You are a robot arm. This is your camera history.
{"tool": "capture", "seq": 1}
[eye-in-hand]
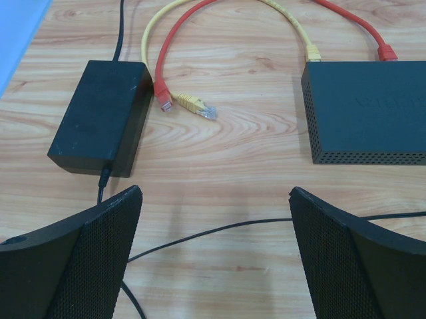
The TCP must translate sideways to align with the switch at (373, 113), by 13cm to the right.
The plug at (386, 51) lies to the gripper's right.
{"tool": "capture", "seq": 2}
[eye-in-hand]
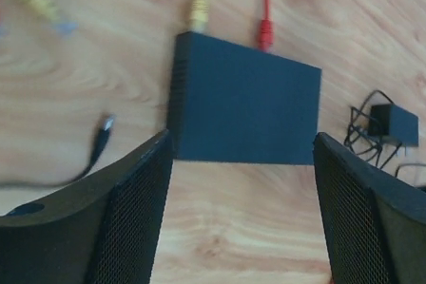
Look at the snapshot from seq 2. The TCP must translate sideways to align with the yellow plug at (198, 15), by 4cm to the left.
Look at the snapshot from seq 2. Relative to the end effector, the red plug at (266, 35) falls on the right.
